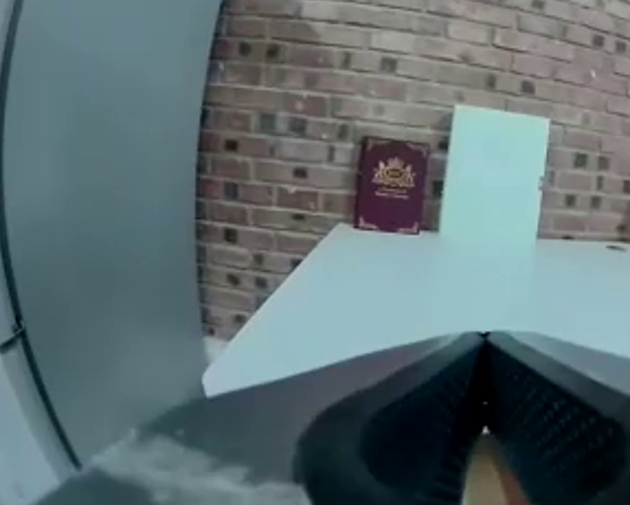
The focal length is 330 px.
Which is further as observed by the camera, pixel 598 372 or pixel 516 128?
pixel 516 128

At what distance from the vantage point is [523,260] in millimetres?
585

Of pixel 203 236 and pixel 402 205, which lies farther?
pixel 203 236

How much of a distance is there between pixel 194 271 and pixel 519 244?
790 mm

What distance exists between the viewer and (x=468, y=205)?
0.686 metres

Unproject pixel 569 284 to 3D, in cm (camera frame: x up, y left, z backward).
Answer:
(-7.9, -41.4, -46.1)

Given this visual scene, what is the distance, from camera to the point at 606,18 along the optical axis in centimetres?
47.5

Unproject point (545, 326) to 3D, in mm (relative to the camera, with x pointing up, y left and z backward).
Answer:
(-110, -275, -359)

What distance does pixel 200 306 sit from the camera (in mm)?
1025

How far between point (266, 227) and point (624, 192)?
3.181 ft

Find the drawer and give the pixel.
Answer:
[490,490]

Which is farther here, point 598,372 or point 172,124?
point 172,124

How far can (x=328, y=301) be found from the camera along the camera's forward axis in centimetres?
46.7

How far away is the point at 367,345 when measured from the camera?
0.370m

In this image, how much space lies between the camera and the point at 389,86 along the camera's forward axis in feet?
2.311

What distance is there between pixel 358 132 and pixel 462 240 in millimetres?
352

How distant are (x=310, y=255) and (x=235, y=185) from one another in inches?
14.12

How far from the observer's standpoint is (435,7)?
611mm
